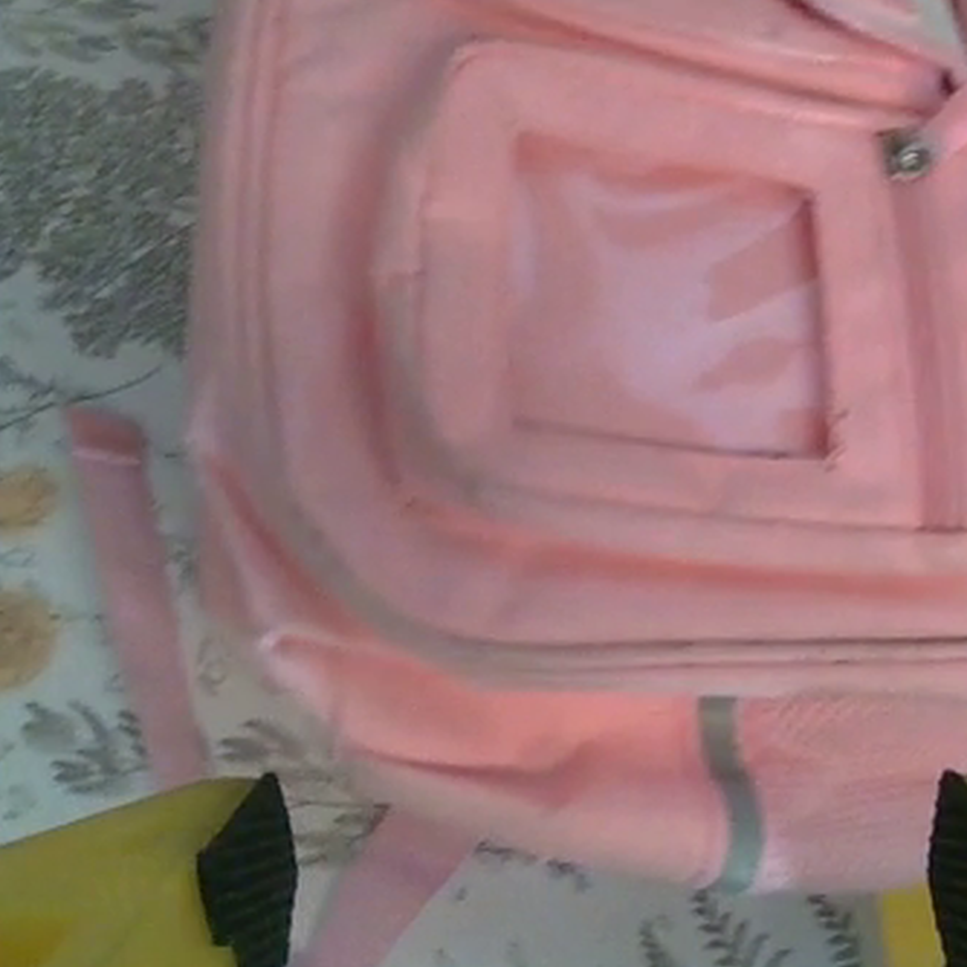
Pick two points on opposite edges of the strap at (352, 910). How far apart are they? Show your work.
Physical span ≈ 2.1 cm
Opposite edges: (330, 893), (394, 943)
Span in pixels = √((394 - 330)² + (943 - 893)²) = 81 px
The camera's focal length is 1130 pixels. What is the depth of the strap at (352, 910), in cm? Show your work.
Depth = focal length × physical span / span in pixels = 1130 × 2.1 / 81 = 29.3 cm
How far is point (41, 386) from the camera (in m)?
0.327
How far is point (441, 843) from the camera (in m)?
0.307
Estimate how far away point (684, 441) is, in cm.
23.6
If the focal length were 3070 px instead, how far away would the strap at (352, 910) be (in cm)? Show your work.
Depth = focal length × physical span / span in pixels = 3070 × 2.1 / 81 = 79.6 cm
